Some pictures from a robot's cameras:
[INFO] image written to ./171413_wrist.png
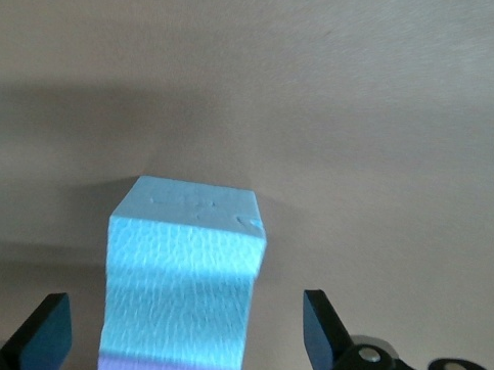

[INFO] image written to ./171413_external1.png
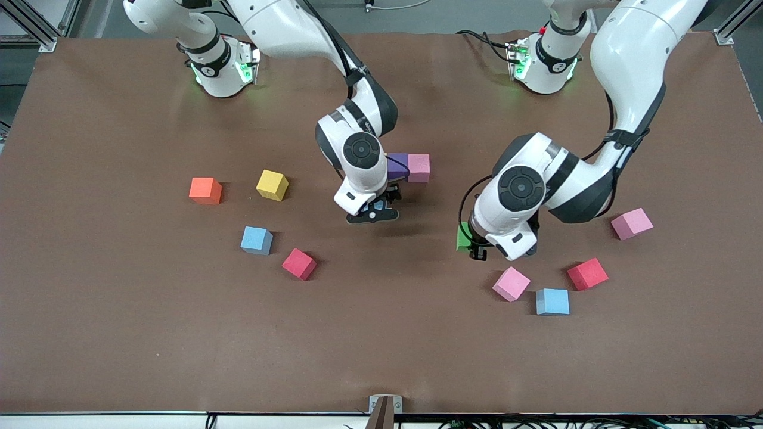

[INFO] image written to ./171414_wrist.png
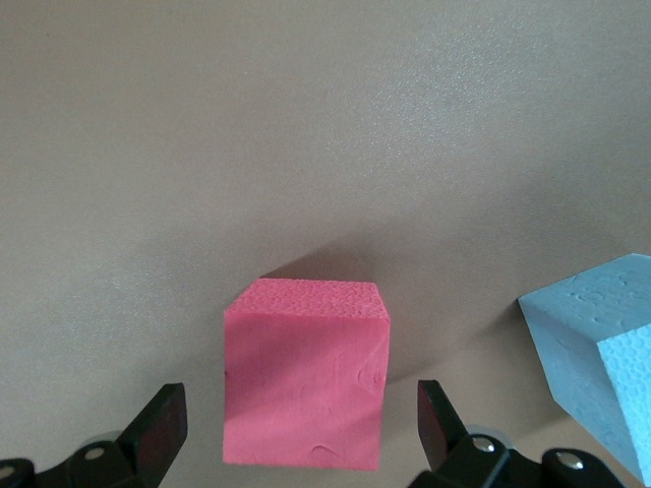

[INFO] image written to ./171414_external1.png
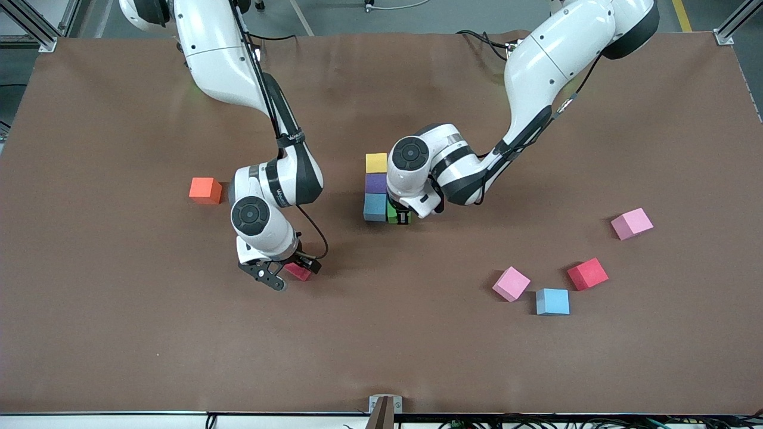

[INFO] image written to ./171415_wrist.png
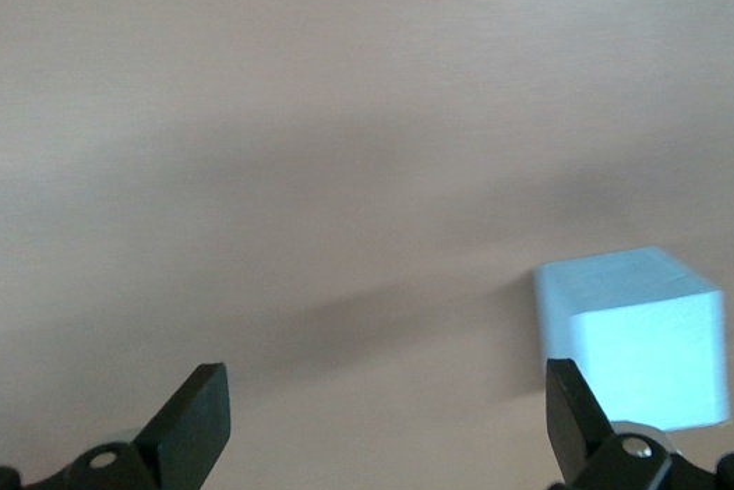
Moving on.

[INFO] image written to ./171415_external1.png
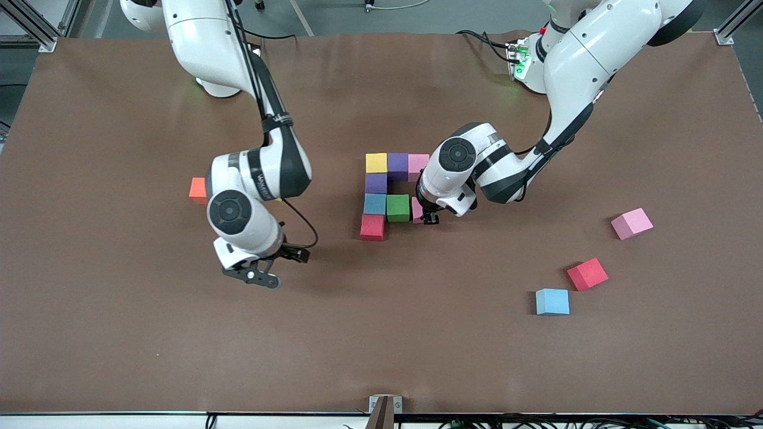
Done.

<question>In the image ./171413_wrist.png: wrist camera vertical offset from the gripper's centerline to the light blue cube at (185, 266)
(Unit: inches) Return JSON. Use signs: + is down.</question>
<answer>{"down_in": -0.8}</answer>
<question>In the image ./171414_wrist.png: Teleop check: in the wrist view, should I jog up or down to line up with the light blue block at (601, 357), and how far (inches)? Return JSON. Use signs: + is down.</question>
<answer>{"down_in": -0.9}</answer>
